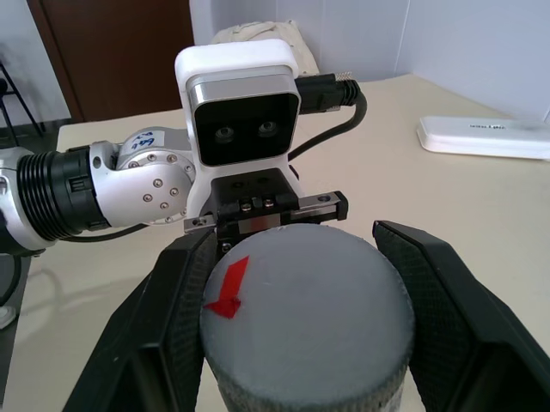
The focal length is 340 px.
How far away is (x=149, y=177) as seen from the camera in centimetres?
20.3

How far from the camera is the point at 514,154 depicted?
19.66 inches

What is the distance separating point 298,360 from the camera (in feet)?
0.210

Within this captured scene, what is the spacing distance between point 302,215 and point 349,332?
0.274 ft

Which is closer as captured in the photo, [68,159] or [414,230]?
[414,230]

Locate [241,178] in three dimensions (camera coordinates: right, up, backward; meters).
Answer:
(-0.014, 0.011, -0.161)

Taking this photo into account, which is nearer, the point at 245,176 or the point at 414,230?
the point at 414,230

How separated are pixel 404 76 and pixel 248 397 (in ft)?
2.950

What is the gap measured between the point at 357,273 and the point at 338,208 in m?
0.076

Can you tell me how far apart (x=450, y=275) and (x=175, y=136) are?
189mm

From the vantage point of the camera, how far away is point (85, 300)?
11.92 inches

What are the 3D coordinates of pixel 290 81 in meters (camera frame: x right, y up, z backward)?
(0.007, 0.044, -0.125)

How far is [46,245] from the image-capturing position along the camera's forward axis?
21.3cm

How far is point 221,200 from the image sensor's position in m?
0.149

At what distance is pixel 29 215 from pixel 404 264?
207 millimetres

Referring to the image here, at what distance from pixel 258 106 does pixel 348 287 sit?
0.255ft

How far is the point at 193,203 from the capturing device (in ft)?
0.559

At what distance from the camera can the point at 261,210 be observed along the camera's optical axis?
0.145 meters

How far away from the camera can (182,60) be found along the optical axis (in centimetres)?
12.0

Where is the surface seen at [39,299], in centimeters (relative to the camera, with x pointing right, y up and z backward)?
(-20.7, -8.8, -30.2)

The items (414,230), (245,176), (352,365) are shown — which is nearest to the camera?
(352,365)

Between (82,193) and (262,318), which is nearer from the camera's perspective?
(262,318)

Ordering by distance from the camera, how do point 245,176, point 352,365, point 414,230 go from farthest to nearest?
point 245,176, point 414,230, point 352,365
